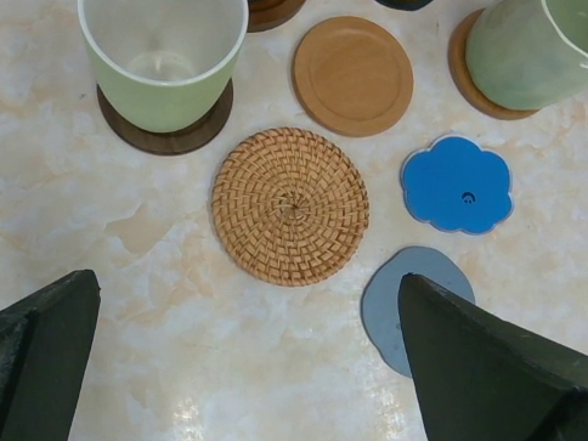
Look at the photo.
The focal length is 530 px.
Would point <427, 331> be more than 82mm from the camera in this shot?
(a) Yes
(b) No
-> a
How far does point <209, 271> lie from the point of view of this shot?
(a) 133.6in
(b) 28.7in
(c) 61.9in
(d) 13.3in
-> d
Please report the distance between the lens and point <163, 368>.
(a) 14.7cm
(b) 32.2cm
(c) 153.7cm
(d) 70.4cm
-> b
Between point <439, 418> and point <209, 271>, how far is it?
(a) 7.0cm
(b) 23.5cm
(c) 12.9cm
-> b
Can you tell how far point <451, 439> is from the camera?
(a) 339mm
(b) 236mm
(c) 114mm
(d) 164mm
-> c
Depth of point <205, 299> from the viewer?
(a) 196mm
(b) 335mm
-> b
